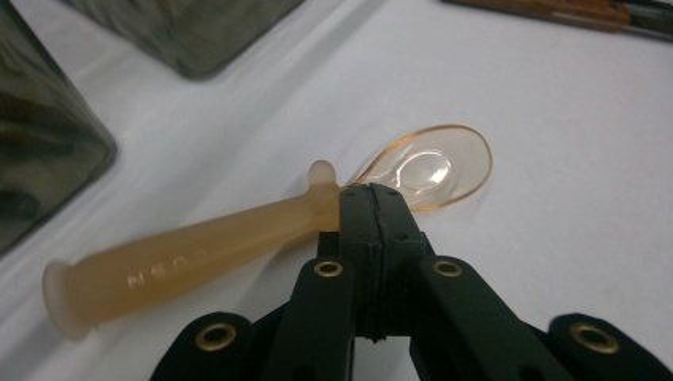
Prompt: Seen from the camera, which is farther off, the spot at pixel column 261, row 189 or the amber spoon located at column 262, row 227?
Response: spot at pixel column 261, row 189

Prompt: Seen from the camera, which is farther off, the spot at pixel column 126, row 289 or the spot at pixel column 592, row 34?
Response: spot at pixel column 592, row 34

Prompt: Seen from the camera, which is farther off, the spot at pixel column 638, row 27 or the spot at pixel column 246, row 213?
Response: spot at pixel column 638, row 27

